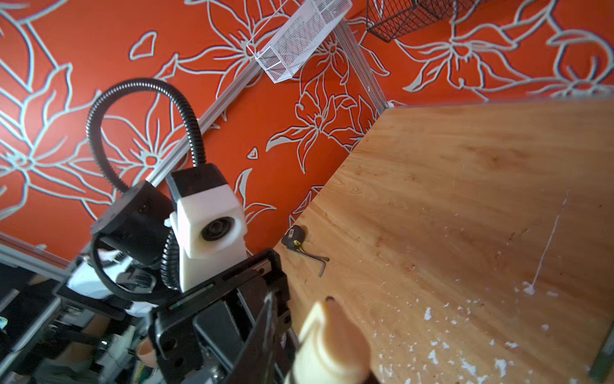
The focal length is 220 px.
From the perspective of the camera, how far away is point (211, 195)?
4.79 inches

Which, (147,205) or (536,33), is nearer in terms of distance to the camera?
(147,205)

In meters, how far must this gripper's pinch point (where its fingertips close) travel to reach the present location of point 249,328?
0.073

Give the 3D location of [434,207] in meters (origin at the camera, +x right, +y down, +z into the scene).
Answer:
(0.293, 0.044, 0.468)

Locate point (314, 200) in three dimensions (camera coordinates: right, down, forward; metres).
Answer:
(0.052, 0.050, 0.779)

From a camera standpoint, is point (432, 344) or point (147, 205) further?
point (432, 344)

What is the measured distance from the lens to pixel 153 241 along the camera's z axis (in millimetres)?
192

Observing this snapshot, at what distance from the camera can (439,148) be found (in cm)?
55.6

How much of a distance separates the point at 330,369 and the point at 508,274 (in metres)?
0.416

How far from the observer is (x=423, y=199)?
496 mm

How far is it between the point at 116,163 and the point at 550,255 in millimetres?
895

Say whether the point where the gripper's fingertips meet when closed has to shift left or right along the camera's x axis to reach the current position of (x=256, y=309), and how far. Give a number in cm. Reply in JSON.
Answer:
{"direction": "left", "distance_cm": 2.8}

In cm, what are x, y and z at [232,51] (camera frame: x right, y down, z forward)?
(-19.3, -36.1, 61.8)

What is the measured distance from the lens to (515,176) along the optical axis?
15.80 inches

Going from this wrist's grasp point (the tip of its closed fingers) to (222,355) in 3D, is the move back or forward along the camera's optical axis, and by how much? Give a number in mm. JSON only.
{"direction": "forward", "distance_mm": 29}

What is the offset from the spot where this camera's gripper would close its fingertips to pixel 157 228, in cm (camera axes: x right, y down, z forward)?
(-12.7, -1.4, 9.9)

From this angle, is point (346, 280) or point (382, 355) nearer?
point (382, 355)

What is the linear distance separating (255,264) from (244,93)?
1.927ft

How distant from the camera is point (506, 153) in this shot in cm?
43.7

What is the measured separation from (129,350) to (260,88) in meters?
1.237

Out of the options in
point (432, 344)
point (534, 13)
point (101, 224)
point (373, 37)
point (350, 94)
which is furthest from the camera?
point (350, 94)

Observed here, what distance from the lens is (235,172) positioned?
698mm

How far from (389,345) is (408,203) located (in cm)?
28.5

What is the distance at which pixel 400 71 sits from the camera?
0.696 meters

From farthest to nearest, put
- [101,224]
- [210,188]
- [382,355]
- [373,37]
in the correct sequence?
[373,37]
[382,355]
[101,224]
[210,188]

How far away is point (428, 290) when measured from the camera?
38.3 centimetres

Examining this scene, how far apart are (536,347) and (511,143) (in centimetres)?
35.1
